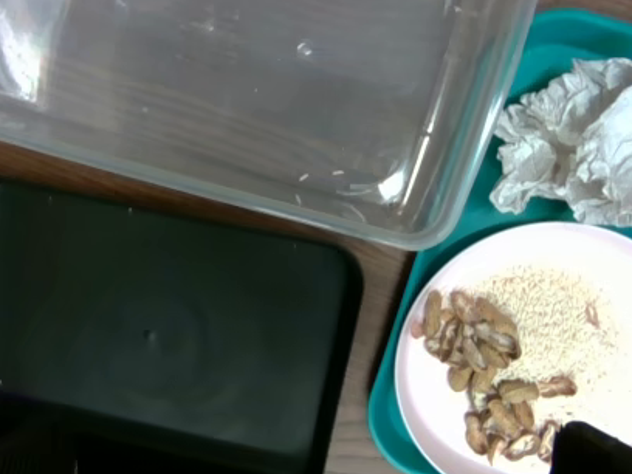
So in this shot, is the black tray near 67,338 right or left of the plate near 569,247?
left
In the direction the gripper is pointing, would moving 20 inches take the fingertips beyond the black tray near 67,338? Answer yes or no.
yes
with the black tray near 67,338 as reference, is the plate near 569,247 up or down in the image
up
Quick check: if the gripper pushes 20 inches straight ahead, do the fingertips stop short of the plate near 569,247? Answer yes or no.
no
